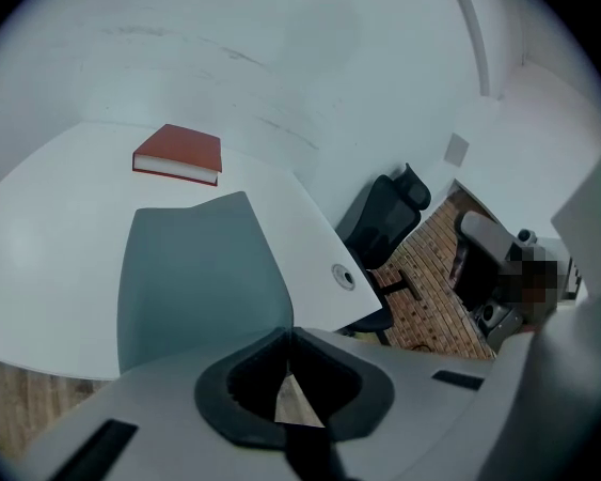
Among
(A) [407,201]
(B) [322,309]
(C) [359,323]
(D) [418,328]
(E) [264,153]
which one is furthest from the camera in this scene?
(D) [418,328]

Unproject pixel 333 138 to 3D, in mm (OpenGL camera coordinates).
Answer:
(141, 419, -608)

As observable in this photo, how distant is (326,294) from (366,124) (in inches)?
28.53

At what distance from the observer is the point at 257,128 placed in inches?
18.77

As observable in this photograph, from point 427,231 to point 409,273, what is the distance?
0.390 meters

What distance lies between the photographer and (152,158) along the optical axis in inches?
7.94

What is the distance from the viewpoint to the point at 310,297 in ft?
0.777

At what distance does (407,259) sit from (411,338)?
70.7cm

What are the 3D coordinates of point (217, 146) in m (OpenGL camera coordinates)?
(-0.209, 0.247, -0.357)

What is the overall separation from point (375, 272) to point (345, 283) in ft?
4.553

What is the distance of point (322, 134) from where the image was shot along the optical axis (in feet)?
1.901

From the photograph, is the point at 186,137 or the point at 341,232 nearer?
the point at 186,137

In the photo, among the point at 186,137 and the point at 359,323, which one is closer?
the point at 186,137

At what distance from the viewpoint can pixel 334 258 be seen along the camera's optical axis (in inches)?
14.24

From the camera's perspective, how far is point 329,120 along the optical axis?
0.543 meters

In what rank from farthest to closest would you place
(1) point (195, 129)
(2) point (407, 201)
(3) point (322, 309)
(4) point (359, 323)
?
(2) point (407, 201)
(4) point (359, 323)
(1) point (195, 129)
(3) point (322, 309)

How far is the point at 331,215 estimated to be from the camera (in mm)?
983

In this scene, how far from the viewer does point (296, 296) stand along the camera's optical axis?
0.223 metres

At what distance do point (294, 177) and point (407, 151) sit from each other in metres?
0.718

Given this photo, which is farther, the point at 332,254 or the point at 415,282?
the point at 415,282

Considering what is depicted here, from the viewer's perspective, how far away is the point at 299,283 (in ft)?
0.804

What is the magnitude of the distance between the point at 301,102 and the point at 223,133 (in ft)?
0.916

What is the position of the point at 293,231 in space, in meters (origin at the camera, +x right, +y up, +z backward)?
(-0.016, 0.019, -0.339)
